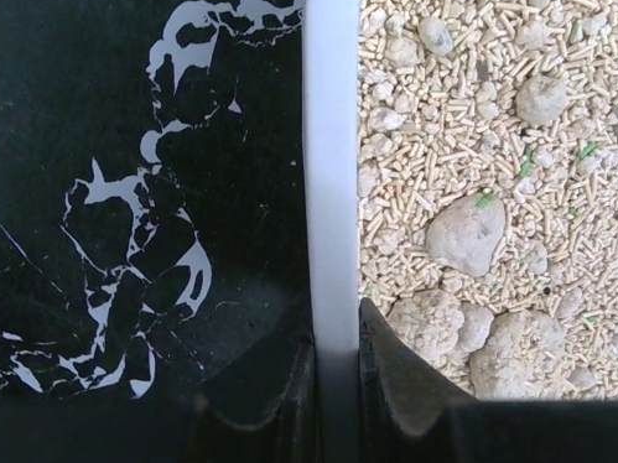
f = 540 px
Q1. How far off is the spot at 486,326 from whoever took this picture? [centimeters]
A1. 17.1

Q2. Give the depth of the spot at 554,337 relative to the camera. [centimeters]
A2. 17.6

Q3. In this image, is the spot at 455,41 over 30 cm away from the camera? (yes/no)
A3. no

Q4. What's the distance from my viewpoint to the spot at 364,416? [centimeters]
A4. 10.1

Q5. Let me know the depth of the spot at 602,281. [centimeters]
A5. 17.2

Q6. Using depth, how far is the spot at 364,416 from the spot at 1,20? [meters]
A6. 0.144

